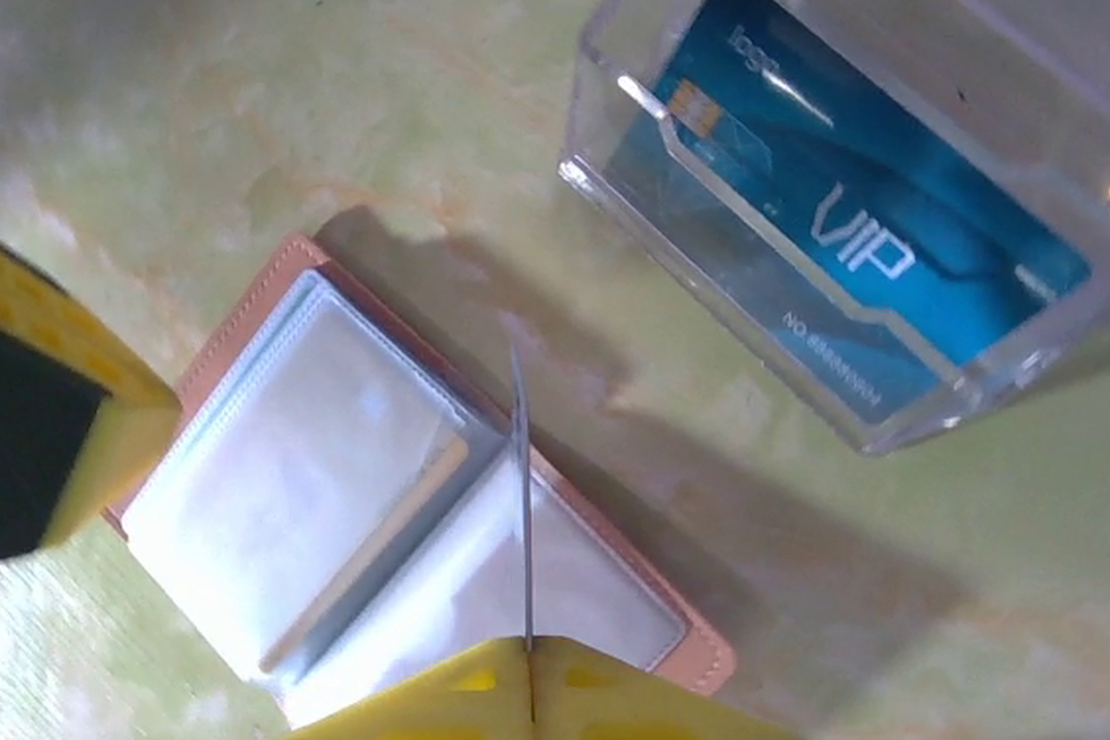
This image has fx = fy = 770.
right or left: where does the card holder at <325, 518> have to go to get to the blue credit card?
Right

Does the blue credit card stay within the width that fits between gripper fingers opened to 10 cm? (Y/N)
Y

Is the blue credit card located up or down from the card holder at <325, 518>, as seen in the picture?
Up

